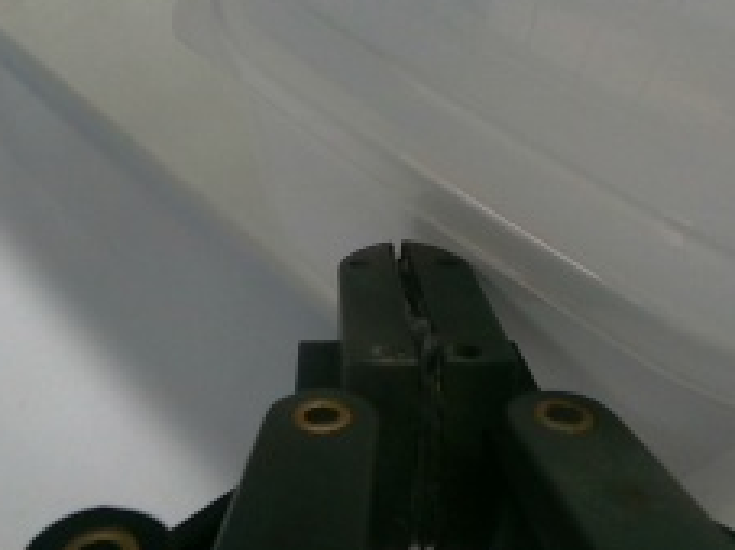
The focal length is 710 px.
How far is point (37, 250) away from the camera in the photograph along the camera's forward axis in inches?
7.18

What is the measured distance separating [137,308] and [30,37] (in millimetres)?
100

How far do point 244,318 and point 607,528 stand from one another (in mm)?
123

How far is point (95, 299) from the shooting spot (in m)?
0.17

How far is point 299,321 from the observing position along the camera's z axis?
0.17 m

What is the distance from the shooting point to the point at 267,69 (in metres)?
0.11

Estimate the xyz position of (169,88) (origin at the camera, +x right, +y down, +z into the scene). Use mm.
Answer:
(-55, -52, 194)

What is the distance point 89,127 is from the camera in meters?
0.21

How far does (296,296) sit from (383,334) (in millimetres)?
90

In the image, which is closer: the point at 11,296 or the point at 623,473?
the point at 623,473

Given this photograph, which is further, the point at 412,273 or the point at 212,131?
the point at 212,131

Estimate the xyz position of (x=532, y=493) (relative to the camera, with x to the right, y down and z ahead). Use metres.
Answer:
(0.015, 0.020, 0.065)

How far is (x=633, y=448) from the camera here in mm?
67

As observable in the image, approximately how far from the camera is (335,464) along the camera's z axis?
0.06 meters

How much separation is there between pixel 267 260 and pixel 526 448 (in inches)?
4.32

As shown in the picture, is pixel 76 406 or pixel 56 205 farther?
pixel 56 205

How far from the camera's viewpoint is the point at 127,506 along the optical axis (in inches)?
5.73

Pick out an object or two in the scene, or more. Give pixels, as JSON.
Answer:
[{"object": "clear plastic tub", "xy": [655, 118]}]
